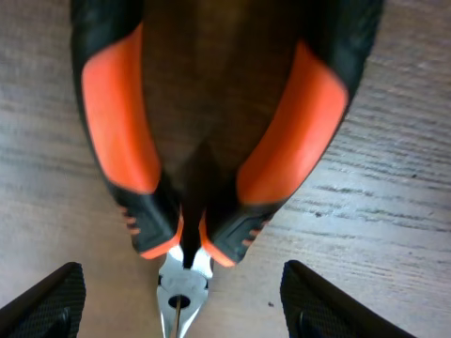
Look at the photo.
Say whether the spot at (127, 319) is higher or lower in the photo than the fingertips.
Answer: lower
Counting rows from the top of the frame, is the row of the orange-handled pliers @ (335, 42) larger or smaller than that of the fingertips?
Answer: smaller
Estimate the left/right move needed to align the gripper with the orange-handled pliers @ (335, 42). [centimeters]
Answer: 2.7 cm right
